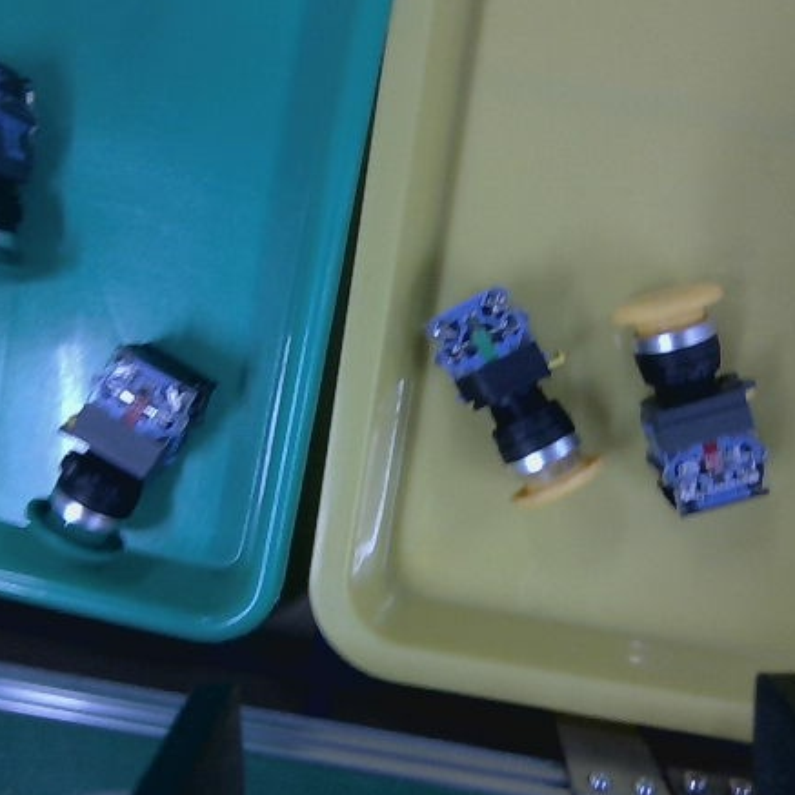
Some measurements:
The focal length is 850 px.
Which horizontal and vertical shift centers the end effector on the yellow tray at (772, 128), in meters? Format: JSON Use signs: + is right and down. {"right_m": 0.110, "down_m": -0.136}
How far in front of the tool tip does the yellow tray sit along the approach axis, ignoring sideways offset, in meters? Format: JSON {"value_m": 0.158}
